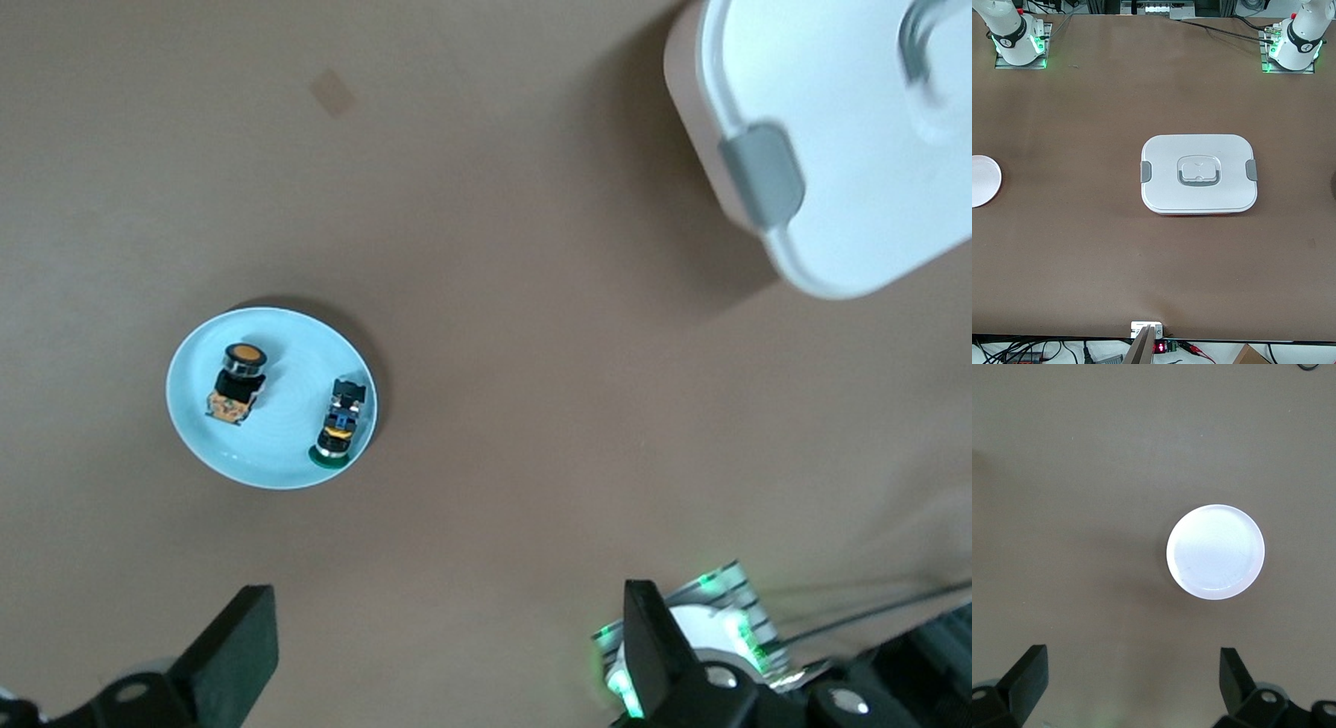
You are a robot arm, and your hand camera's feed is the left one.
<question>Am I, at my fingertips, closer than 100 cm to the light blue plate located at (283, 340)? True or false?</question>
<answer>True.</answer>
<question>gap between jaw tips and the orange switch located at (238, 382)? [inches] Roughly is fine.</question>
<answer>Approx. 16 in.</answer>
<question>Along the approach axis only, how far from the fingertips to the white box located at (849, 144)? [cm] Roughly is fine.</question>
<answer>Approx. 21 cm.</answer>
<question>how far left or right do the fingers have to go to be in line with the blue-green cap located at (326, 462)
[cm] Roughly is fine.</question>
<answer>14 cm left.</answer>
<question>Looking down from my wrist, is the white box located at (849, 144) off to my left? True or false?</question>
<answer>False.</answer>
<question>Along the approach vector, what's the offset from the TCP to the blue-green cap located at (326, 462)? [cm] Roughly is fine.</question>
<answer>Approx. 38 cm.</answer>
